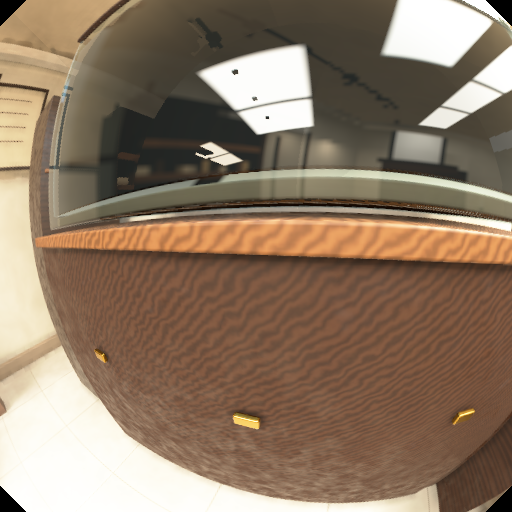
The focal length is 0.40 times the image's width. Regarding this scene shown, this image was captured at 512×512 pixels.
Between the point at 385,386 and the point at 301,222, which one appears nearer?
the point at 301,222

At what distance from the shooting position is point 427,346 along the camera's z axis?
0.600 feet

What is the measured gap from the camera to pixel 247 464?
371 millimetres

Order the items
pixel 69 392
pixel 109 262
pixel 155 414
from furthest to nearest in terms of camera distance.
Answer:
pixel 69 392
pixel 155 414
pixel 109 262

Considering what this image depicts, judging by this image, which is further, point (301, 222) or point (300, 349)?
point (300, 349)

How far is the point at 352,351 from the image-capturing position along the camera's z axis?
0.22m

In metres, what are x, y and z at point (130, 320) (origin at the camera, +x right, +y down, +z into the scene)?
(-0.238, 0.122, 0.330)

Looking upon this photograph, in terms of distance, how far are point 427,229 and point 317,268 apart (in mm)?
121

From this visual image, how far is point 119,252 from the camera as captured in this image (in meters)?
0.30

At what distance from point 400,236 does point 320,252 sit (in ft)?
0.26

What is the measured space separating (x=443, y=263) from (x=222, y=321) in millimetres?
280

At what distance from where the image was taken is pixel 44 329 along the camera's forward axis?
47.52 inches

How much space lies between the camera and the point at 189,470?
56.6 centimetres

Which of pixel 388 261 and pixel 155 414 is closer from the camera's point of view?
pixel 388 261

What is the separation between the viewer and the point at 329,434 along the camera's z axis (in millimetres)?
259

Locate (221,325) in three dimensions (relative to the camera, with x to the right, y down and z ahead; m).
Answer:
(-0.046, 0.092, 0.262)

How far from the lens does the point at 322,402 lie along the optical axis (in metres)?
0.25

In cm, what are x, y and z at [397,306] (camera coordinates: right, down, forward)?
(15.8, 5.6, 18.9)

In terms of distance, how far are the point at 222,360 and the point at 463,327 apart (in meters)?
0.35

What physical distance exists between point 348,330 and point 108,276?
1.333 ft

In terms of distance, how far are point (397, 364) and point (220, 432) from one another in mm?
398

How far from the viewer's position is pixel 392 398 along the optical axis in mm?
211

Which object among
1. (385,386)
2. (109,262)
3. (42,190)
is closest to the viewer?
(385,386)
